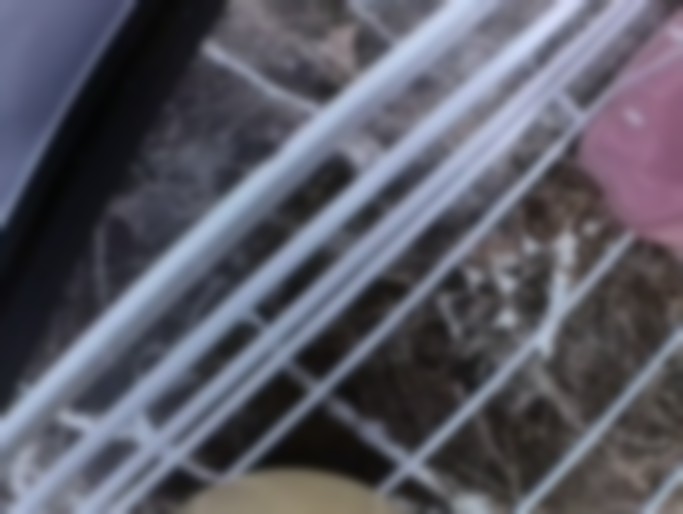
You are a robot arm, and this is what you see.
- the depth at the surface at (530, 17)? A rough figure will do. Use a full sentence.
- The image puts the surface at (530, 17) at a depth of 192 mm.
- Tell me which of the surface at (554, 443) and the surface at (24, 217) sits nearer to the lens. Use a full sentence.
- Of the surface at (554, 443) and the surface at (24, 217), nearest the camera position is the surface at (554, 443).
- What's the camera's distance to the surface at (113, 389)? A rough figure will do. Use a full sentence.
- The camera sees the surface at (113, 389) at a depth of 169 mm.
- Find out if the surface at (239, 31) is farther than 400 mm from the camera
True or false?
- false
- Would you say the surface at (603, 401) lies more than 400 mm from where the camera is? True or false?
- false
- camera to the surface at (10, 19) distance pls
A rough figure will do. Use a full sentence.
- From the viewpoint of this photo, the surface at (10, 19) is 165 mm away.
